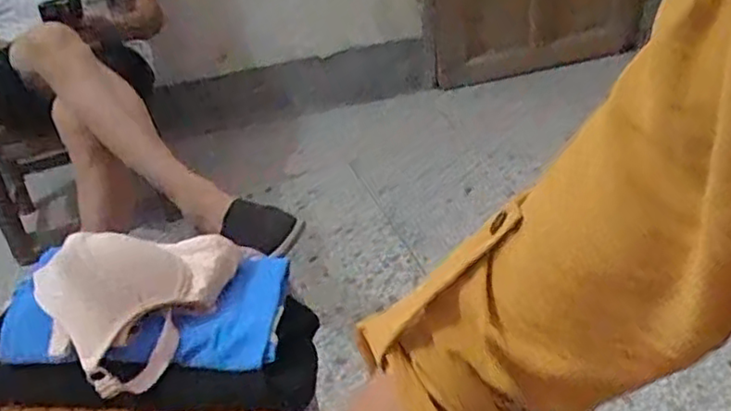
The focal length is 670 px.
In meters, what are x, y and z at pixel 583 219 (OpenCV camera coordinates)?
(0.092, 0.006, 0.283)

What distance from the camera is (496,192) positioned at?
5.859 ft

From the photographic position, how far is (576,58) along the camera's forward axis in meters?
2.478

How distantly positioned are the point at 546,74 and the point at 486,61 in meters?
0.235

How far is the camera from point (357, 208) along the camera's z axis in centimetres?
168.2

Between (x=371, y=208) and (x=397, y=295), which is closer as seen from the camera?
(x=397, y=295)

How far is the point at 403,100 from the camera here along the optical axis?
2.351 m

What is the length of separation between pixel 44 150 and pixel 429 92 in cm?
121.4

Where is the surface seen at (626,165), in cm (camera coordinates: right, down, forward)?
(10.2, -1.6, 26.0)

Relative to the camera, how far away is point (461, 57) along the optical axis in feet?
7.699

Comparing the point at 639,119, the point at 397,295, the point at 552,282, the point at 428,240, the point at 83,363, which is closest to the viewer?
the point at 639,119

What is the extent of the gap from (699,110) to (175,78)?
1.809 m

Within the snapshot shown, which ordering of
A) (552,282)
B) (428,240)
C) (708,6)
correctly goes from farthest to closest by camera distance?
1. (428,240)
2. (552,282)
3. (708,6)

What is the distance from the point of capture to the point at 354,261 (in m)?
1.514

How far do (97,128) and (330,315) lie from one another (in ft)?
1.983

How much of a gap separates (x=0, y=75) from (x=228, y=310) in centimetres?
87.2

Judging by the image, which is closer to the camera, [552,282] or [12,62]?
[552,282]

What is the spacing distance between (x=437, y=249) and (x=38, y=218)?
3.702ft

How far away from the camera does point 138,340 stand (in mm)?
583

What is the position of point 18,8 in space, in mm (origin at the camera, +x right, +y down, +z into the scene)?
(-890, -506, 1743)

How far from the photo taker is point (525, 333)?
309 mm

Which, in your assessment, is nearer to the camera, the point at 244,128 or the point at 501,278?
the point at 501,278

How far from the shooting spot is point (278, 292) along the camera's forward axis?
644 mm
